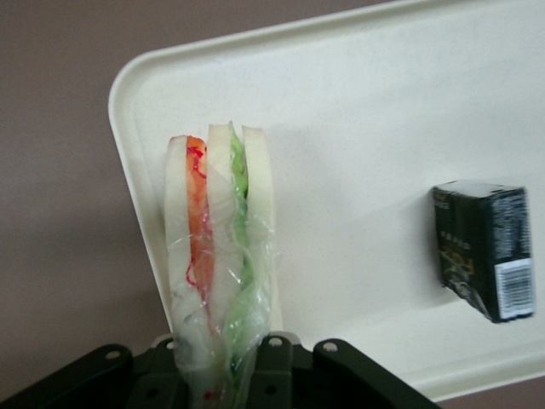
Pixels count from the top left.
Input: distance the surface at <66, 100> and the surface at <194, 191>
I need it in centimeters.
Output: 14.1
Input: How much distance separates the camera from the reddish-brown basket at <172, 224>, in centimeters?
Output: Not in frame.
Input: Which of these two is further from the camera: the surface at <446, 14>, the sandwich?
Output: surface at <446, 14>
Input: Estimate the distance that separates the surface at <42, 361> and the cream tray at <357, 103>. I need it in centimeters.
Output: 27.6
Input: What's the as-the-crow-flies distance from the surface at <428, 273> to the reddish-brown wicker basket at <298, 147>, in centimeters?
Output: Reddish-brown wicker basket not visible.
